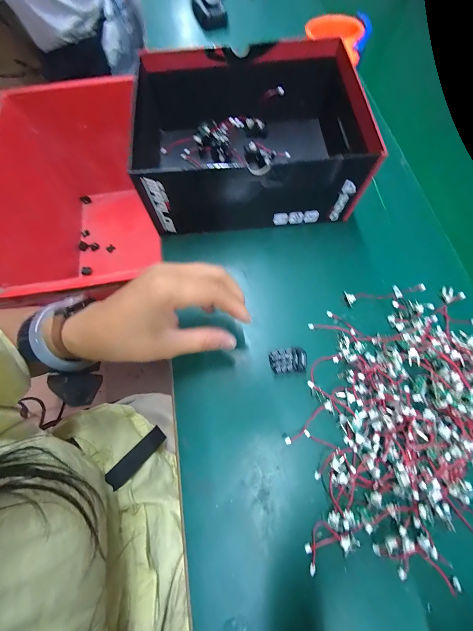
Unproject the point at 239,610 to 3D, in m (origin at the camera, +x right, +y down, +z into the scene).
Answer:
(0.002, 0.227, 0.185)

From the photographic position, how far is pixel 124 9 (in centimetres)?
64.2

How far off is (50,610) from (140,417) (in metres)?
0.231

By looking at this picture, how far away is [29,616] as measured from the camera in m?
0.131

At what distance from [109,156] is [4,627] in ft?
3.097

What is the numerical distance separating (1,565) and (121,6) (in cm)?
109.7

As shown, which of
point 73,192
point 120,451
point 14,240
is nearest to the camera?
point 120,451

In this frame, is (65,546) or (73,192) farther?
(73,192)

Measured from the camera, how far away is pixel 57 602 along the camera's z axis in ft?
0.469

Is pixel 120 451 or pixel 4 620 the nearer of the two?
pixel 4 620

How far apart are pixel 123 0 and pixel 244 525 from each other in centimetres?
113.8

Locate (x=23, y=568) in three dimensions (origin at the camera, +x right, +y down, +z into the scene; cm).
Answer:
(-12.2, 14.5, 13.7)

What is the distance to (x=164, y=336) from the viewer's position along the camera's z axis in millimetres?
177

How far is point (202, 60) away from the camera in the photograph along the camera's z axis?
0.287 meters

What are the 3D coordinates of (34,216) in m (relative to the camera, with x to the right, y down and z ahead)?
(-0.504, -0.247, 0.597)

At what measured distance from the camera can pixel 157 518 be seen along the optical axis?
0.278m

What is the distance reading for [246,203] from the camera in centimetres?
26.2

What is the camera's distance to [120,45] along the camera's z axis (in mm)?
713

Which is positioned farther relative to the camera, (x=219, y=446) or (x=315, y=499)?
(x=219, y=446)

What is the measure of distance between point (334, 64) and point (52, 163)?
754 millimetres

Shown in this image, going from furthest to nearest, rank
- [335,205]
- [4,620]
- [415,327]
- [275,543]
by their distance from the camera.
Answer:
1. [335,205]
2. [415,327]
3. [275,543]
4. [4,620]

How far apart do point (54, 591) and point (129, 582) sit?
0.124 metres

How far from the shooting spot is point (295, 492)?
214 mm
